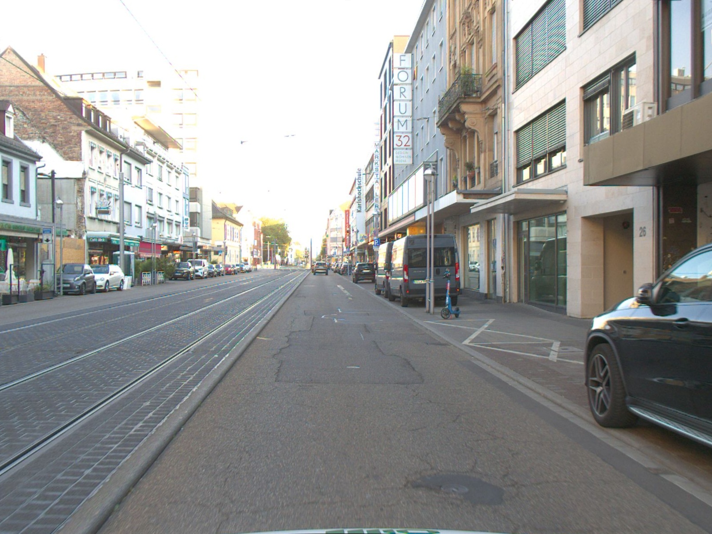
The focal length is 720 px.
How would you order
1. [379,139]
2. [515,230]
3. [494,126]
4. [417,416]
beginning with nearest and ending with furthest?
1. [417,416]
2. [515,230]
3. [494,126]
4. [379,139]

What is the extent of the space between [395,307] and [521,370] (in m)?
15.4

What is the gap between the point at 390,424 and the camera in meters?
6.93

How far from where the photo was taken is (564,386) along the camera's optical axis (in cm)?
907

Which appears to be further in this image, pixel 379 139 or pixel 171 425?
pixel 379 139

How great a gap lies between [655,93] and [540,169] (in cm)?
843

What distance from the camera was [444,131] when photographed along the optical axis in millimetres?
34828

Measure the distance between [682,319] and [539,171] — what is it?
736 inches

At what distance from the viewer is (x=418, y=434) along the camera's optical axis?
6.58 meters

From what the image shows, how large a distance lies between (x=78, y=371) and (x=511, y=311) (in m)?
15.1

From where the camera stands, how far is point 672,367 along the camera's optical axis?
5.70 meters

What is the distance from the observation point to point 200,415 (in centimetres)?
722

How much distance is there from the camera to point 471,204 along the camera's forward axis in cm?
2863

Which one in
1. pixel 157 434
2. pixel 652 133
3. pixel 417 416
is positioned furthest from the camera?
pixel 652 133

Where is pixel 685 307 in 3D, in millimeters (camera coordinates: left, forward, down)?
(-2578, 5676, 302)

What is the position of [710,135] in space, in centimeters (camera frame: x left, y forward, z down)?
(-499, 1018, -177)

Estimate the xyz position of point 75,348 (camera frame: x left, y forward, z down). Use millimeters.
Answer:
(4760, 12146, 1326)

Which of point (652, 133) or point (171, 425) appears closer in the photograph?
point (171, 425)

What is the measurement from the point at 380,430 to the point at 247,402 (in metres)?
1.86

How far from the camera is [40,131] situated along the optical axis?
4930cm

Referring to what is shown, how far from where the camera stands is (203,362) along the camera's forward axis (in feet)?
34.1

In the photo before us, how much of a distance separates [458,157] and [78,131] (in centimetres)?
2852

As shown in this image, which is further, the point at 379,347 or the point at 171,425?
the point at 379,347
